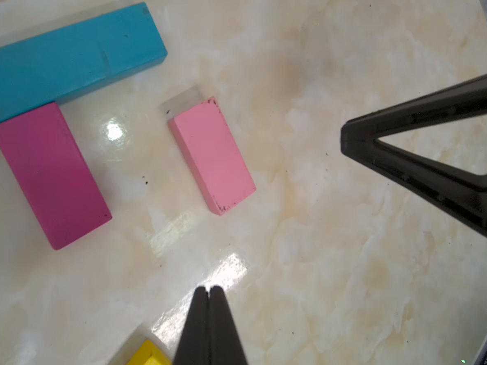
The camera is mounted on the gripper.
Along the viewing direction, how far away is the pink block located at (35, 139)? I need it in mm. 127
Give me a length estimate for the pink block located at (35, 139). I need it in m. 0.060
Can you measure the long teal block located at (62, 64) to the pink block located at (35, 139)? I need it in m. 0.036
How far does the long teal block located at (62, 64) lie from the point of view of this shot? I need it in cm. 13.3
